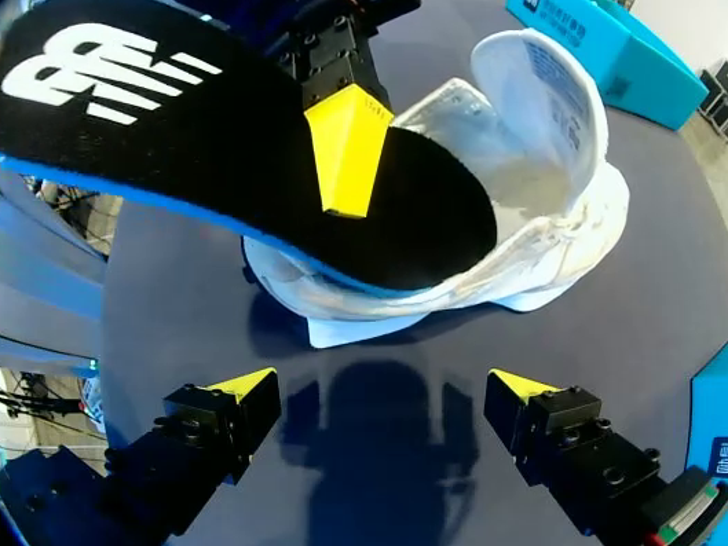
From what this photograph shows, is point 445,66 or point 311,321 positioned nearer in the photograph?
point 311,321

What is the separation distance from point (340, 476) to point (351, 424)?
4.2 cm

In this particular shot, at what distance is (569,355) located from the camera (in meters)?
0.178

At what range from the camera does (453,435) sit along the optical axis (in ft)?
0.557

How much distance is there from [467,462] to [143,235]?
1.160 feet

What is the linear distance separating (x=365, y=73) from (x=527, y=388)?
117 mm

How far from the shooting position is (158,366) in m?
0.195

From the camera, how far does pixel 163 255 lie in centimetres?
22.7

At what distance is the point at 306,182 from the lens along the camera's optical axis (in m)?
0.079

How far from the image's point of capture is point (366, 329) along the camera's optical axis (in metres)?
0.189

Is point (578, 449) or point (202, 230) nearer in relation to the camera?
point (578, 449)

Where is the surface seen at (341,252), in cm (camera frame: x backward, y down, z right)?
(-9.0, -0.6, -0.7)

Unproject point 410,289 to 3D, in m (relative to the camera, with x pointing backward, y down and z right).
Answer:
(-0.113, 0.007, 0.018)

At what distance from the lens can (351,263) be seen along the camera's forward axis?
3.66 inches

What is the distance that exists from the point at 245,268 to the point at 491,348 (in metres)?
0.195

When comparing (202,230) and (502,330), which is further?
(202,230)

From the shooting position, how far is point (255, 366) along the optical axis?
193 millimetres

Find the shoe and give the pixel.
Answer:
(542,193)

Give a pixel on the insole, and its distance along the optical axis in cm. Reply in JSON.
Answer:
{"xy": [200, 139], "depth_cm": 5.5}
